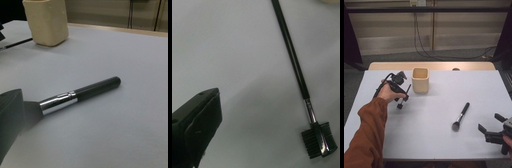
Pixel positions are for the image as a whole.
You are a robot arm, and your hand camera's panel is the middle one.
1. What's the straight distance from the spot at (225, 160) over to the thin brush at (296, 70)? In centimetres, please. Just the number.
9.9
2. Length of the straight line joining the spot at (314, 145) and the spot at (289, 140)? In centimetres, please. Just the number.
2.0
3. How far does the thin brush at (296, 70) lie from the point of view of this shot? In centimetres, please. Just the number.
12.4
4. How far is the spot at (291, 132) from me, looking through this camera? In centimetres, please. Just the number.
12.6
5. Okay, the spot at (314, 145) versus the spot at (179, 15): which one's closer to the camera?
spot at (314, 145)
